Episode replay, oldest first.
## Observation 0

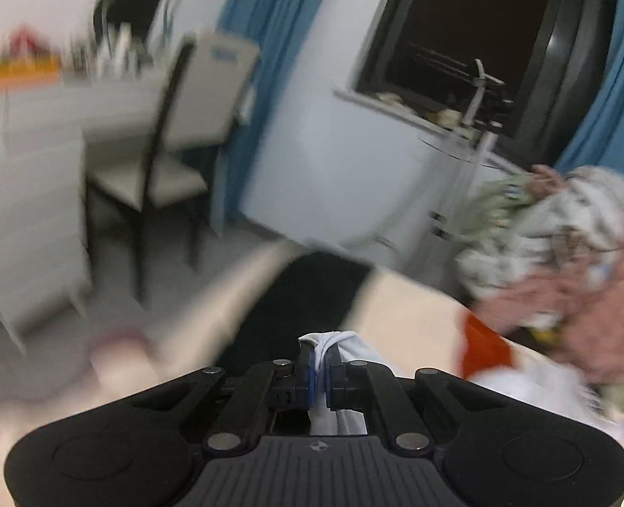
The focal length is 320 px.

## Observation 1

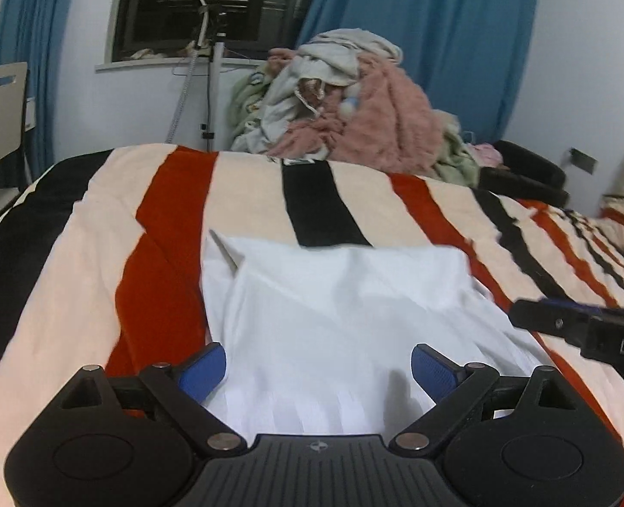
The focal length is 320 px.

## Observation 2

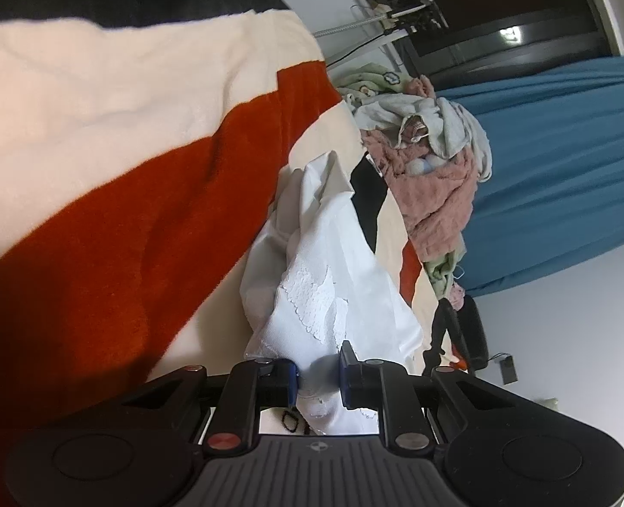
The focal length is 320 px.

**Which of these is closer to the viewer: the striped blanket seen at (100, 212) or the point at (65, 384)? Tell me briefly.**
It looks like the point at (65, 384) is nearer.

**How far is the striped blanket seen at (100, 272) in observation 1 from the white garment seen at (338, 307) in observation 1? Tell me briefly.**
Around 20.7 cm.

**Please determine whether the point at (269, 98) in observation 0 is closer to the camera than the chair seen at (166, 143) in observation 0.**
no

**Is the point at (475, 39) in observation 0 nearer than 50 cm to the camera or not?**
no

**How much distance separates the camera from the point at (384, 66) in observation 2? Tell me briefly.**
Roughly 130.4 cm.

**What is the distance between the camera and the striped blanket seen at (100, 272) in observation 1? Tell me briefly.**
23.9 cm, roughly.

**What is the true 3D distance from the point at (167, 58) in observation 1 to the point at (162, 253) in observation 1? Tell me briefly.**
approx 143.9 cm

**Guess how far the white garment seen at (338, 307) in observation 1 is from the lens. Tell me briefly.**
Maybe 23.4 cm.

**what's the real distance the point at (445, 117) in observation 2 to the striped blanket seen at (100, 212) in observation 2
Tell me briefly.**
Around 126.9 cm.

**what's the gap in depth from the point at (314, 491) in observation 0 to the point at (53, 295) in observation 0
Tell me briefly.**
Roughly 69.8 cm.

